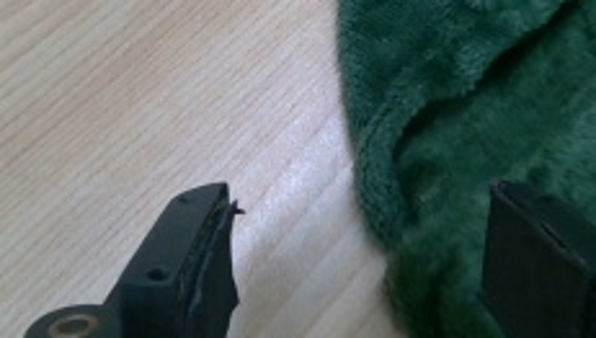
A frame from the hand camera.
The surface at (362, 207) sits 14.0 centimetres from the camera.
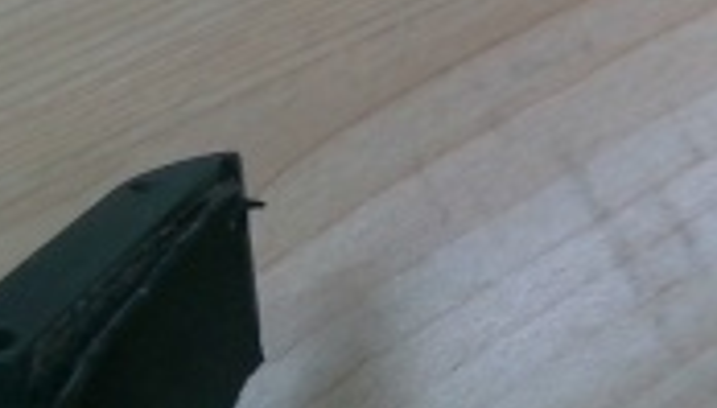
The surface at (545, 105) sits 12.7 centimetres from the camera.
